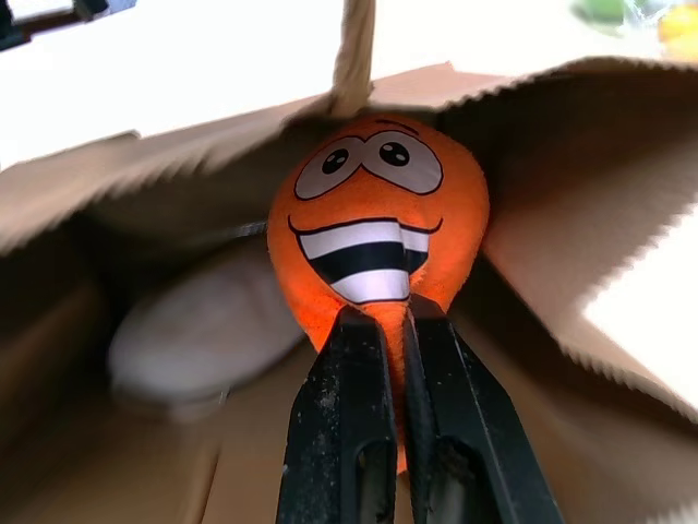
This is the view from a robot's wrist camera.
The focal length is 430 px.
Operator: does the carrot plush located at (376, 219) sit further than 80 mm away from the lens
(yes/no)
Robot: yes
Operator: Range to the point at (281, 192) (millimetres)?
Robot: 123 mm
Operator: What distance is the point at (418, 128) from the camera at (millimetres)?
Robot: 120 mm
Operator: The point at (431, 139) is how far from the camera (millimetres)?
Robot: 118 mm
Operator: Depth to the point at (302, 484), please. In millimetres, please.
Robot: 55 mm
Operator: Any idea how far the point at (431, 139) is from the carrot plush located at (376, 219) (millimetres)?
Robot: 36 mm
